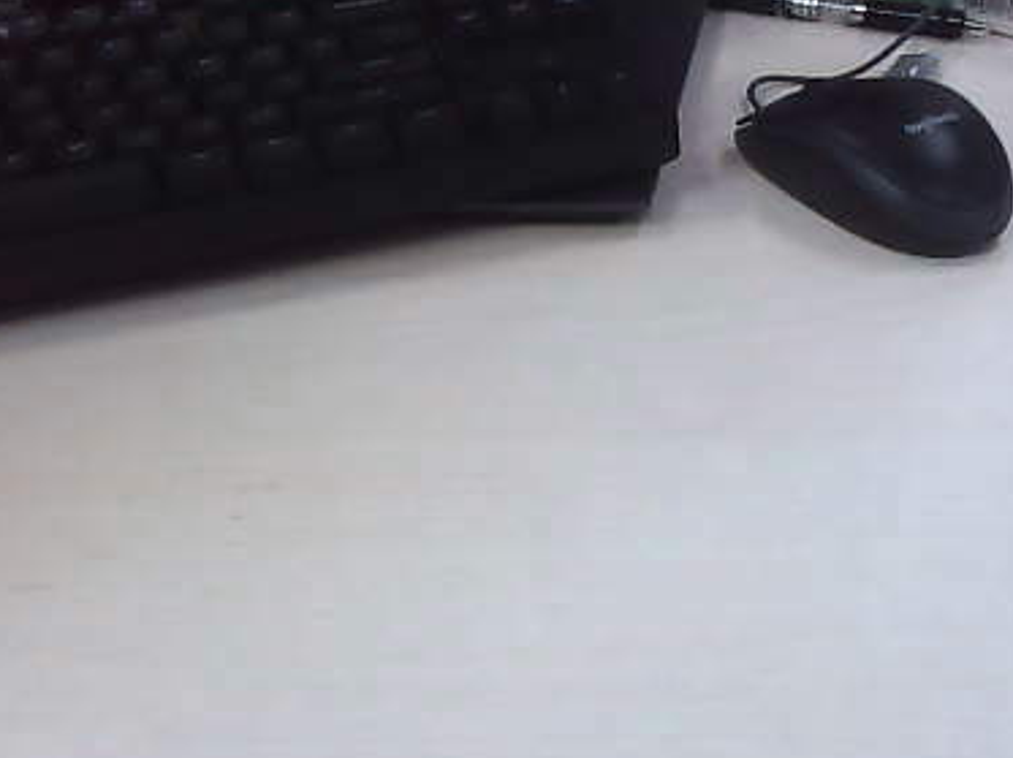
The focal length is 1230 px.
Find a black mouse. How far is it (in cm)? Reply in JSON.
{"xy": [900, 161], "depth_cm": 39.0}
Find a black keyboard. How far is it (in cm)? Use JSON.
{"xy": [55, 156], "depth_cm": 38.8}
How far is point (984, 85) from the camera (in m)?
0.498
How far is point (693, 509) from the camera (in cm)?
30.7
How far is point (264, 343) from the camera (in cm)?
37.4
